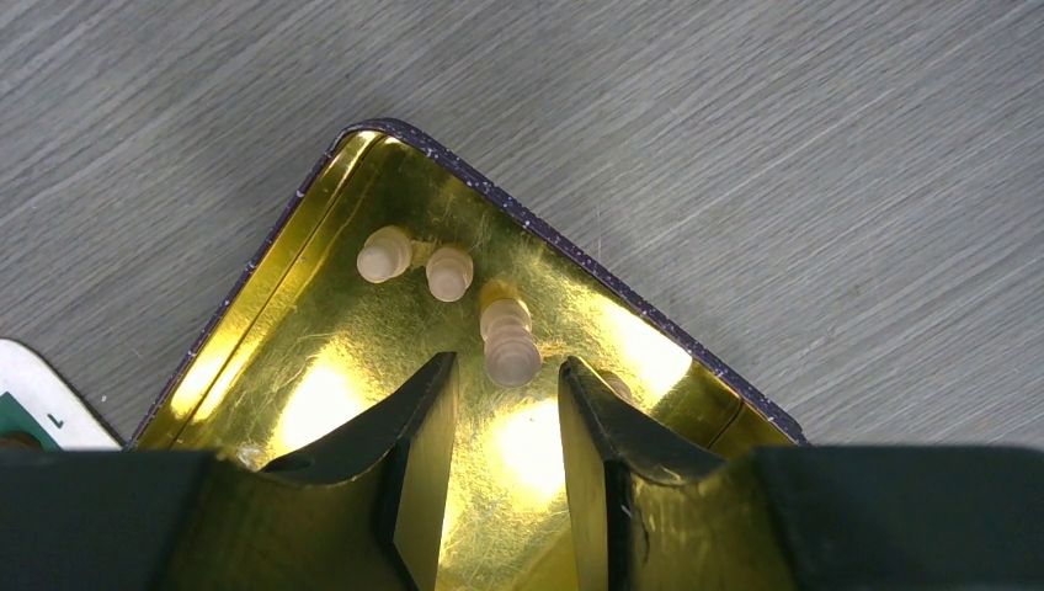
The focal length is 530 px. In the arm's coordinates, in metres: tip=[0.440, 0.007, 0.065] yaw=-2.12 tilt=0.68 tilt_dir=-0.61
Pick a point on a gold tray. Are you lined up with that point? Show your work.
Gold tray: at (317, 339)
Spot straight below the gripper: (505, 366)
Gap right in the picture ≈ -0.067 m
Gap up in the picture ≈ -0.004 m
Picture right, in the arm's axes = (cos(yaw), sin(yaw)) = (cos(-2.12), sin(-2.12)) = (-0.522, -0.853)
Picture up, in the arm's axes = (-sin(yaw), cos(yaw)) = (0.853, -0.522)
Move = gap right × picture right + gap up × picture up = -0.067 × (-0.522, -0.853) + (-0.004) × (0.853, -0.522) = (0.032, 0.059) m
New position = tip + move = (0.440, 0.007) + (0.032, 0.059) = (0.472, 0.066) m
Distance to move = √(0.032² + 0.059²) = 0.067 m
Lined up (within 0.02 m)? 0.067 ≥ 0.02, so no
